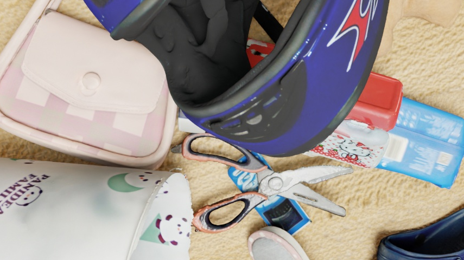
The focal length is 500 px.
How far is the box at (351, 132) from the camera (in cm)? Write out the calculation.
Edge pixels: (246, 52), (403, 97)
Physical size ~ 18.9 cm
Apparent size = sqrt((403 - 246)**2 + (97 - 52)**2) = 163 px
Depth = focal length * physical size / apparent size = 500 * 18.9 / 163 = 58.0 cm
